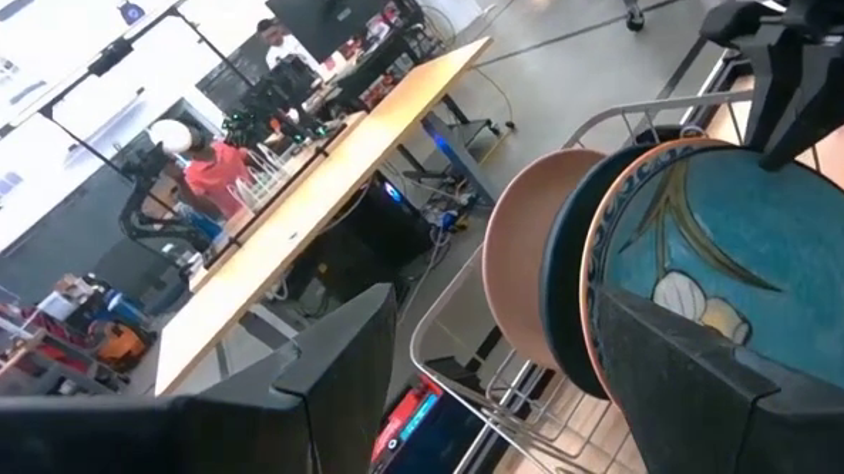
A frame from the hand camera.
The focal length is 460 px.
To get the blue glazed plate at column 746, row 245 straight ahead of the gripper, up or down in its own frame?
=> Down.
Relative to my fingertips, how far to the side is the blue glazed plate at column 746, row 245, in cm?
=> Right 18.3 cm.
